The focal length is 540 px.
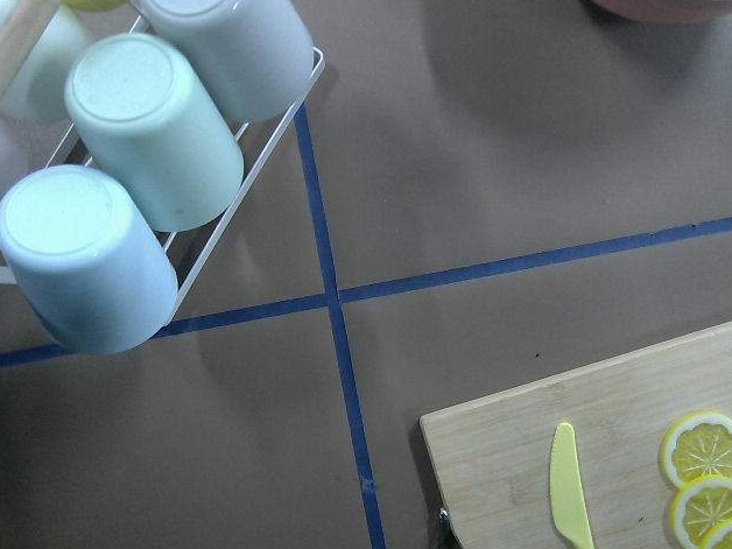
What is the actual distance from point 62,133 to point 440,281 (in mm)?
299

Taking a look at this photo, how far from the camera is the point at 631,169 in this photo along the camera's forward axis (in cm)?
39.4

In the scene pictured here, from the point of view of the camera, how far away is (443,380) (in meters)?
0.387

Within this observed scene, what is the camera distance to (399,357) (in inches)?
15.30

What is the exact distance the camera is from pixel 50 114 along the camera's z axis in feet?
1.038

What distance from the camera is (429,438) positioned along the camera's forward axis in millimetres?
373

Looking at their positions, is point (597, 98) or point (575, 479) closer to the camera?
point (575, 479)

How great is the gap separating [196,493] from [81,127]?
0.261m

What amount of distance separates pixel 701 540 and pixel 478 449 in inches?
6.28

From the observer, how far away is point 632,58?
399 millimetres

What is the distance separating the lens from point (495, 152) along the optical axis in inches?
15.61

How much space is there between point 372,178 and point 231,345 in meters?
0.158

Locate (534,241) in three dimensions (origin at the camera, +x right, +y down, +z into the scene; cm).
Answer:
(12.2, -2.4, 39.2)

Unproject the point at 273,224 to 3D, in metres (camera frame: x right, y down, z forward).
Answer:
(-0.068, -0.037, 0.396)

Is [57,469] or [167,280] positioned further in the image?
[57,469]

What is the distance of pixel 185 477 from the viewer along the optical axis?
38.5 cm

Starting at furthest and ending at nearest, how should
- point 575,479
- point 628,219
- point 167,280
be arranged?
point 628,219 → point 575,479 → point 167,280

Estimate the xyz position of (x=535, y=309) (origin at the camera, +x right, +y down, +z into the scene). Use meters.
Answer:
(0.122, 0.025, 0.389)

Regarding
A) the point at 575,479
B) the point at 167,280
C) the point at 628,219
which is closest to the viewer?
the point at 167,280

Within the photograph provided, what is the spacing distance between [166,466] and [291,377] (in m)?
0.110

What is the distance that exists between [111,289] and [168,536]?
0.221m

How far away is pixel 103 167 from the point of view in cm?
26.5
